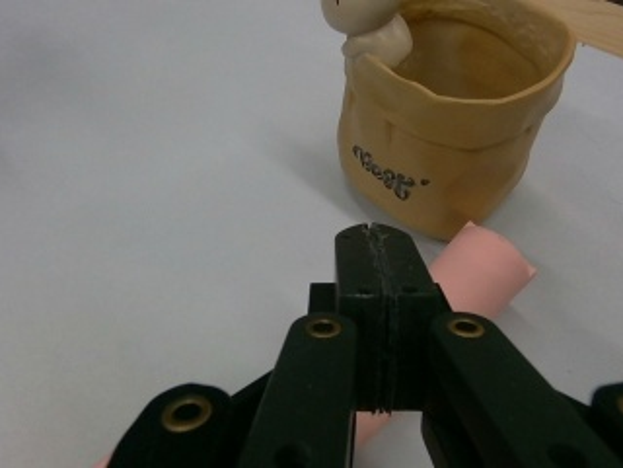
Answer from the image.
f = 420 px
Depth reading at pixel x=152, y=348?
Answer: 17.5 cm
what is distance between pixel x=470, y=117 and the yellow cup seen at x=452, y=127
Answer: 0.6 cm
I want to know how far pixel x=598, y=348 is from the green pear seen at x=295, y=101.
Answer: I can't see the green pear here.
